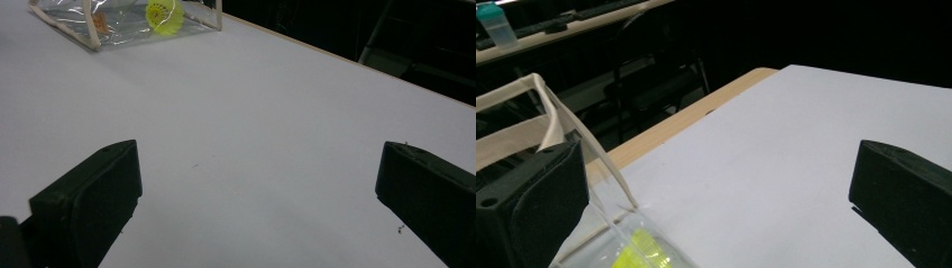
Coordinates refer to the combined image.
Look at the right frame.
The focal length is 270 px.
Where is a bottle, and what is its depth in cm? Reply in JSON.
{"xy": [499, 29], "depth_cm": 101.8}
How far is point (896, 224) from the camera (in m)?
0.074
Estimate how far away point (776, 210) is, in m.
0.325
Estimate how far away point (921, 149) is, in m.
0.364
